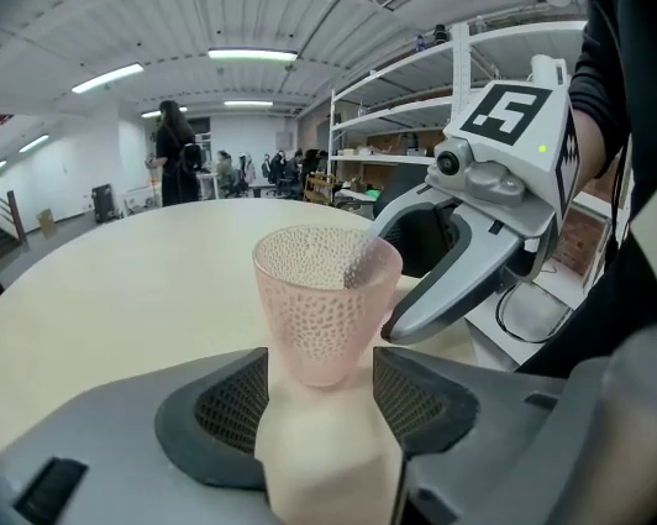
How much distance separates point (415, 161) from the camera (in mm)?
1294

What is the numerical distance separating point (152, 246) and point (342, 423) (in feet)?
1.891

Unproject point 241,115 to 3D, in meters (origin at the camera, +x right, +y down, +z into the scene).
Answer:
(-2.841, -4.857, 4.827)

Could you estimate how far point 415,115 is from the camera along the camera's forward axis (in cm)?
131.0

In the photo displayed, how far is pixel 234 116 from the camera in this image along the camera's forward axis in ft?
15.560

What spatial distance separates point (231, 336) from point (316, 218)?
49.0 centimetres

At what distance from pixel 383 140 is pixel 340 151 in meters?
0.692

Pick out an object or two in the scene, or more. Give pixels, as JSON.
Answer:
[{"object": "cup", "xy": [325, 302]}]

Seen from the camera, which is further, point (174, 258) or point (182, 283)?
point (174, 258)

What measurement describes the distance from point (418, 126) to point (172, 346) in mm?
2532

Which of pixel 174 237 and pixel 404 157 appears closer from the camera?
pixel 174 237

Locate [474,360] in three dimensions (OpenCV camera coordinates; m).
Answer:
(0.184, 0.123, 0.186)

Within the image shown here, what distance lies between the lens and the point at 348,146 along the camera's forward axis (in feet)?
10.380

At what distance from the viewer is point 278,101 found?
432.9 centimetres

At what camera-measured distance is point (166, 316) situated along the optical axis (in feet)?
0.677

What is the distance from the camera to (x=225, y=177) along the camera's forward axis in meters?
3.514

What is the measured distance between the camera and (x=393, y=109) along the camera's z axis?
52.60 inches

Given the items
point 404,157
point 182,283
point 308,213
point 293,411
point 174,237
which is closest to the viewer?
point 293,411
